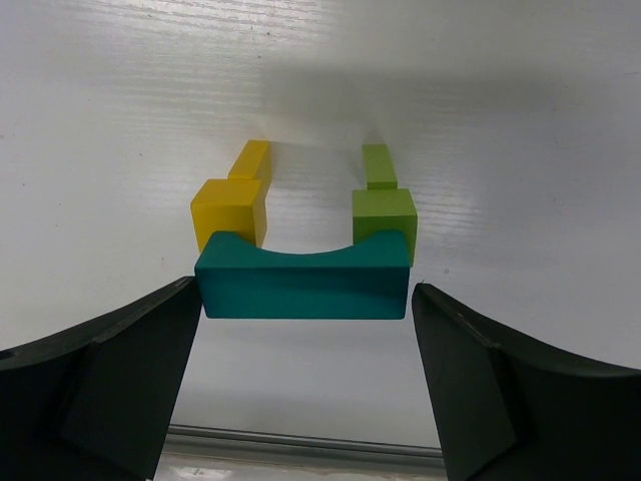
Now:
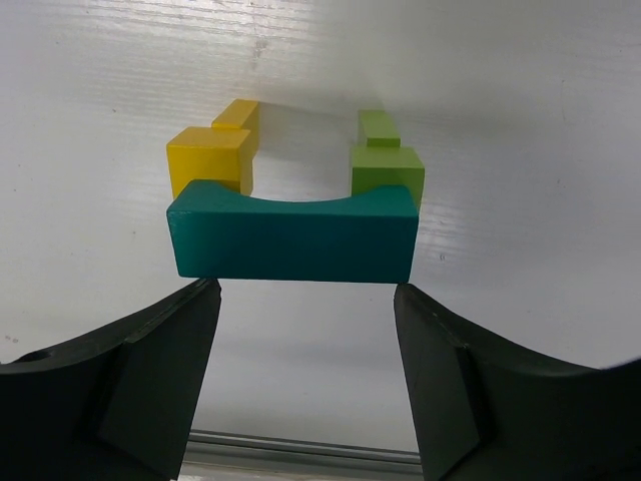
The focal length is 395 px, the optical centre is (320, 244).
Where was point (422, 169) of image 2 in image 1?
[415, 216]
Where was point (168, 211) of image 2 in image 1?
[196, 266]
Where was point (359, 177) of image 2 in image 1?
[359, 225]
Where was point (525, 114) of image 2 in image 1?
[519, 141]
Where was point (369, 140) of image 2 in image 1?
[369, 184]
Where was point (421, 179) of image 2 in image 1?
[414, 225]
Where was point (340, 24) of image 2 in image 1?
[340, 69]
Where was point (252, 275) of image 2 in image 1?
[270, 316]
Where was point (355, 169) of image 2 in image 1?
[355, 218]
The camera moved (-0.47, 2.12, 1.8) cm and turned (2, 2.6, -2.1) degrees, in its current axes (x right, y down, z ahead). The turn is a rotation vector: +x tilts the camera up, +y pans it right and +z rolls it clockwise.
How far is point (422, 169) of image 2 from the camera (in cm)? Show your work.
Match in image 1: (415, 216)
Lens distortion: small
Corrected for the turn = (415, 216) rotated by (-2, -2.6, 2.1) degrees = (397, 233)
Parallax in y = 233 - 169 = 64 px
Pixels from centre = 233 - 244 = -11 px
Depth = (focal length · move down - pixels from centre · move ahead) / parallax = (395 · 2.12 - (-11) · 1.8) / 64 = (837.4 - (-19.8)) / 64 = 857.2 / 64 = 13.4 cm
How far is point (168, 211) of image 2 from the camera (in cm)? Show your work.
Match in image 1: (196, 266)
Lens distortion: small
Corrected for the turn = (196, 266) rotated by (-2, -2.6, 2.1) degrees = (175, 275)
Parallax in y = 275 - 211 = 64 px
Pixels from centre = 275 - 244 = 31 px
Depth = (focal length · move down - pixels from centre · move ahead) / parallax = (395 · 2.12 - 31 · 1.8) / 64 = (837.4 - 55.8) / 64 = 781.6 / 64 = 12.2 cm
